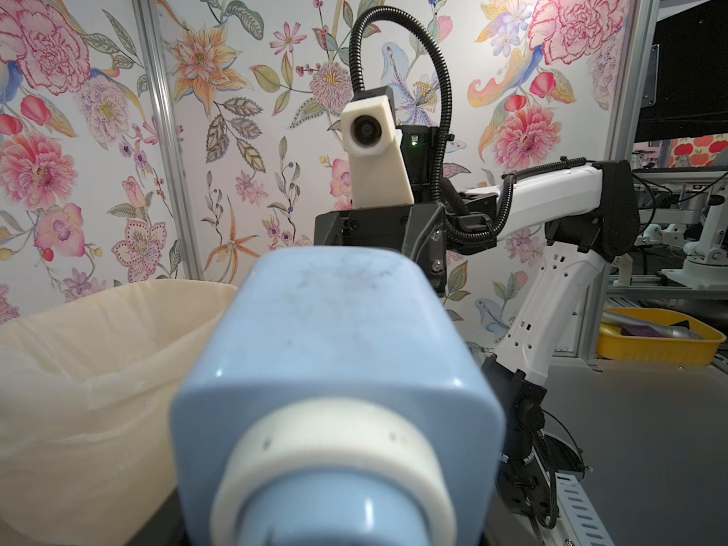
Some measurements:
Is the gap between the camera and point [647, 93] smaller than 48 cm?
No.
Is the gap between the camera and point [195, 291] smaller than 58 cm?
Yes.
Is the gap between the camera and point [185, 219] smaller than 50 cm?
No.
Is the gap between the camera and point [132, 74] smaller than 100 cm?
Yes.
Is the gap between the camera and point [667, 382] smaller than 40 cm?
No.
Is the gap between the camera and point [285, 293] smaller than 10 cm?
Yes.
